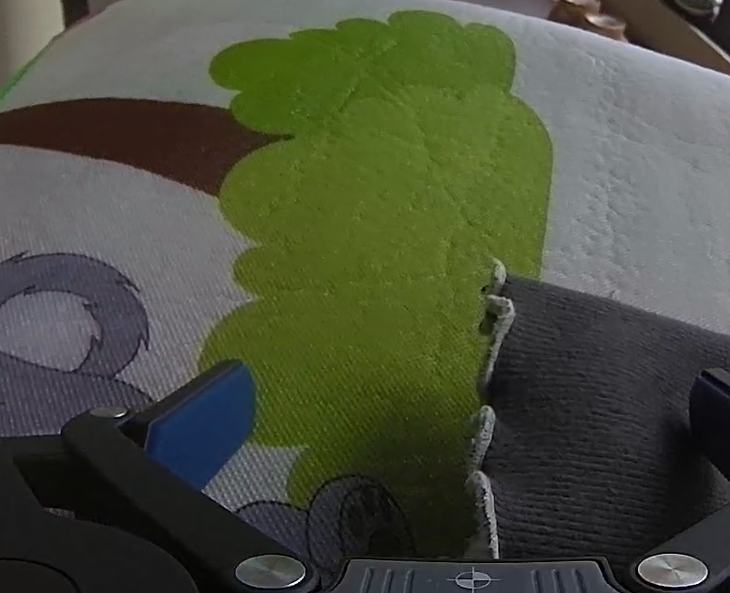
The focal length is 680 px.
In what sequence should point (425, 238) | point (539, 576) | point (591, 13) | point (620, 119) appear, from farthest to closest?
point (591, 13) > point (620, 119) > point (425, 238) > point (539, 576)

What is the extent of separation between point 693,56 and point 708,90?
1432mm

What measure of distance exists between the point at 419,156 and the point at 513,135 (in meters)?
0.05

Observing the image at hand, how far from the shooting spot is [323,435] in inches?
6.16

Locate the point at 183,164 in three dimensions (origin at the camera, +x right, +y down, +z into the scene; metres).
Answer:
(-0.061, -0.042, 0.218)

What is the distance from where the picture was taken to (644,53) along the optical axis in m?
0.34

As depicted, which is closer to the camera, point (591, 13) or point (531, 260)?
point (531, 260)

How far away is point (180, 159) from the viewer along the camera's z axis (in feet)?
0.72

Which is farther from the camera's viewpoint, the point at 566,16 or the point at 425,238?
the point at 566,16

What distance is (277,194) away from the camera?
0.21 meters

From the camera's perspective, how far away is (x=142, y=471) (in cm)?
8.7

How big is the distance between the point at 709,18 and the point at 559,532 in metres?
1.81

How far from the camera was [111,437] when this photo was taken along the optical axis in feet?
0.31

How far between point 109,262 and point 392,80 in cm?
14.9

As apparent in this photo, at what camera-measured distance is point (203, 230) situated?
0.647 feet

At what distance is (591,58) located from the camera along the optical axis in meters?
0.32

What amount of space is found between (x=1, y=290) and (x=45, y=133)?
0.09m

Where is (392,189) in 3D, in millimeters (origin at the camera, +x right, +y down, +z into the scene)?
(9, -35, 227)

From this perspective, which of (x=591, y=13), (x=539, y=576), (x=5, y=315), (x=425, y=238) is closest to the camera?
(x=539, y=576)

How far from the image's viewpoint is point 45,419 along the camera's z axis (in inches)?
5.63

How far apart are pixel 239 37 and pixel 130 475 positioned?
9.90 inches

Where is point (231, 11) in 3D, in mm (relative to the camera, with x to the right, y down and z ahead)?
(-70, -140, 318)

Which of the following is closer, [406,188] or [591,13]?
[406,188]
